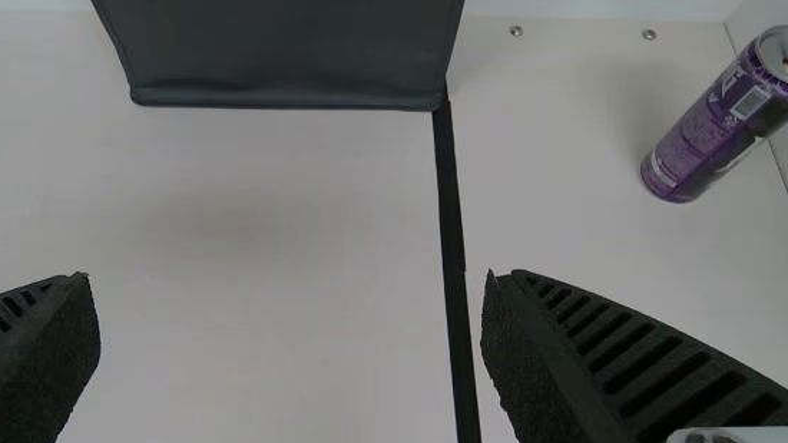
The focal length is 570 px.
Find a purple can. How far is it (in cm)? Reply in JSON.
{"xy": [709, 132], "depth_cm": 42.6}
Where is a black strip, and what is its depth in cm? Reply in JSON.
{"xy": [454, 281], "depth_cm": 46.9}
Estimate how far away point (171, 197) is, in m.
0.50
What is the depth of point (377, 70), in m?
0.51
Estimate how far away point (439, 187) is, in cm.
50.7
